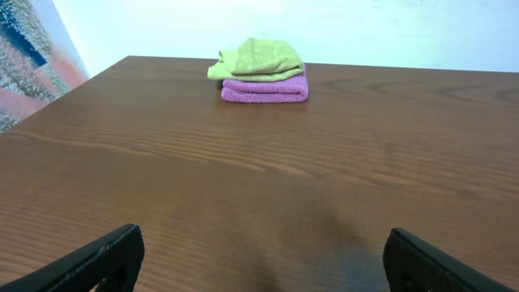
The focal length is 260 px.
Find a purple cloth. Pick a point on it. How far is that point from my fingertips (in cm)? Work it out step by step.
Where the fingertips would meet: pixel (258, 239), depth: about 9.5 cm
Purple cloth: pixel (287, 90), depth: about 44.1 cm
Ahead = object depth - fingertip depth = 44.1 - 9.5 = 34.6 cm
Right of the fingertips: about 4.5 cm
Down from the fingertips: about -12.7 cm
Total distance = sqrt(ahead^2 + right^2 + down^2) = sqrt(34.6^2 + 4.5^2 + (-12.7)^2) = 37.1 cm
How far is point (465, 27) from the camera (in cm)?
49.7
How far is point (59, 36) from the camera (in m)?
0.70
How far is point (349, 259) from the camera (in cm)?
23.8
